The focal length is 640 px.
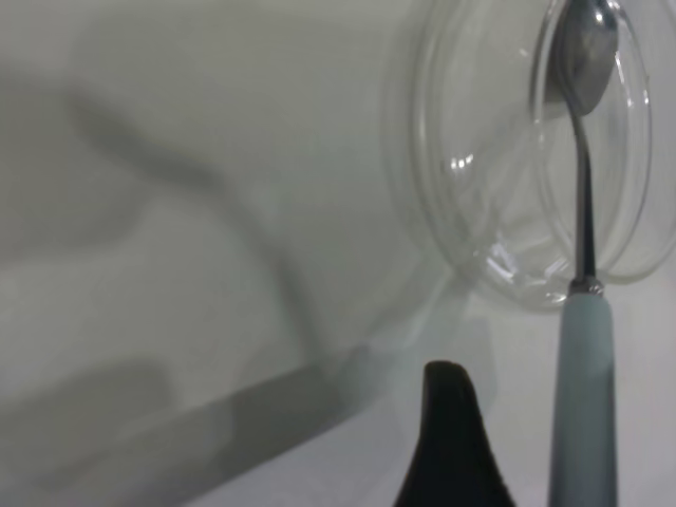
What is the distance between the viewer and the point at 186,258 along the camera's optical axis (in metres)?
0.11

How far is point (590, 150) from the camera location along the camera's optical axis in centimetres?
18.8

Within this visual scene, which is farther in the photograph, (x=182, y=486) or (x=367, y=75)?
(x=367, y=75)

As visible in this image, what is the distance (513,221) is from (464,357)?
0.127 ft

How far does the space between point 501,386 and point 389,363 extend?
4.1cm

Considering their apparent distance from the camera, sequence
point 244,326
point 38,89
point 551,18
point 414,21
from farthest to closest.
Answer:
point 551,18
point 414,21
point 244,326
point 38,89

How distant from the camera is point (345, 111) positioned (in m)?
0.14

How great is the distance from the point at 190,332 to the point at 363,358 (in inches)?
1.63

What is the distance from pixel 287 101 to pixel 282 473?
0.240 ft

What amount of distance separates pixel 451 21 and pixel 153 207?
86 mm

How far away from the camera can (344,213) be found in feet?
0.45

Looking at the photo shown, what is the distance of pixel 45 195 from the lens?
100 mm

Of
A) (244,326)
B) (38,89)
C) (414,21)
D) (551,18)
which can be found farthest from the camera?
(551,18)

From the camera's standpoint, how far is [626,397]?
0.683 feet

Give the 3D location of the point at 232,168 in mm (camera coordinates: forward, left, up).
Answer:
(119, 21, 17)

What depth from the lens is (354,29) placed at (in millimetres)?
135

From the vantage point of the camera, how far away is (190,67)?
0.372 ft

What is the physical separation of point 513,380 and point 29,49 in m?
0.14

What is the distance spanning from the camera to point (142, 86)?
0.355 ft

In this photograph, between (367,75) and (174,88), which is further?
(367,75)

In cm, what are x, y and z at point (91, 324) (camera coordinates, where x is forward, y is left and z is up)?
(10.5, 4.1, -1.0)

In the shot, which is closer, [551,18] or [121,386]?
[121,386]

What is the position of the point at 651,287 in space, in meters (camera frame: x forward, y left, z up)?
(0.215, -0.101, -0.009)
